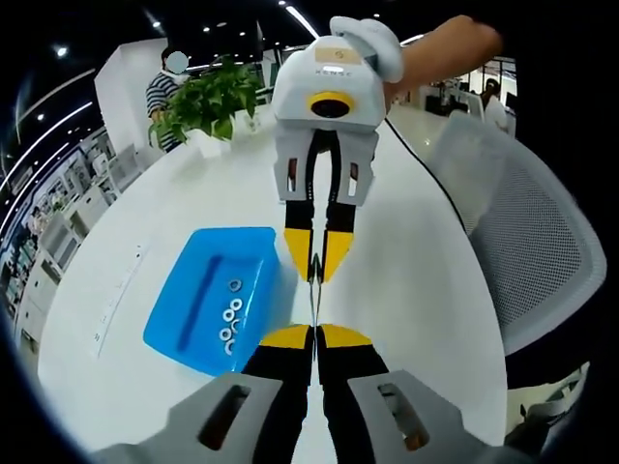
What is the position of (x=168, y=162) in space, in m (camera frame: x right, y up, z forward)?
(-0.674, 0.325, 0.735)

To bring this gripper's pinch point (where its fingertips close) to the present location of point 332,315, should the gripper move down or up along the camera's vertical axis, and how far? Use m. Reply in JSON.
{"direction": "down", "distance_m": 0.028}

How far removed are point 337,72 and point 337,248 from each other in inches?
4.90

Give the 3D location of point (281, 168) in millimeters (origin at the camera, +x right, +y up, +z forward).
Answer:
(-25, 50, 154)

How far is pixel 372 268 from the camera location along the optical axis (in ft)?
0.77

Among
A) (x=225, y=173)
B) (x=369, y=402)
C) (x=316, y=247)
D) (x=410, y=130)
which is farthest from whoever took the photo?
(x=410, y=130)

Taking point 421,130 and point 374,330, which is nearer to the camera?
point 374,330

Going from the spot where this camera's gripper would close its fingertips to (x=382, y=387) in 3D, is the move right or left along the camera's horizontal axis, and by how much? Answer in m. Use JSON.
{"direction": "right", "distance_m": 0.019}

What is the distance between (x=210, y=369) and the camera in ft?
0.40

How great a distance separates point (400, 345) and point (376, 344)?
2.5cm

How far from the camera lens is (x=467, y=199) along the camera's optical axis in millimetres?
310

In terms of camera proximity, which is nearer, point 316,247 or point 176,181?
point 316,247

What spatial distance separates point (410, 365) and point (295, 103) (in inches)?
9.04

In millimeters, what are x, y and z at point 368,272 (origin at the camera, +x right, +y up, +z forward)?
(64, -47, 232)

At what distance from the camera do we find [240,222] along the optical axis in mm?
329

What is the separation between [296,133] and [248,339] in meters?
0.18

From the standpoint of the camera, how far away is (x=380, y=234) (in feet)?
0.89

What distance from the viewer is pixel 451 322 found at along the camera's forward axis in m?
0.17

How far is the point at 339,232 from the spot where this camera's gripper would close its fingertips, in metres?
0.07

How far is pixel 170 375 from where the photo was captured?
0.487ft

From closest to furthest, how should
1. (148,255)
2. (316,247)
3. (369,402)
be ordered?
(369,402), (316,247), (148,255)

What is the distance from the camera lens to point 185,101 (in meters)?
0.42

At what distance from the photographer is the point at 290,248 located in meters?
0.16

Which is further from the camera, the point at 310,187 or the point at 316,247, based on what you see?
the point at 316,247

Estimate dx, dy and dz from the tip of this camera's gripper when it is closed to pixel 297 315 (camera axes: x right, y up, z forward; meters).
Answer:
(-0.021, -0.029, 0.088)

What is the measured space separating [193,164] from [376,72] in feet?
2.33

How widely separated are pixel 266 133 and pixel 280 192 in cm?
67.8
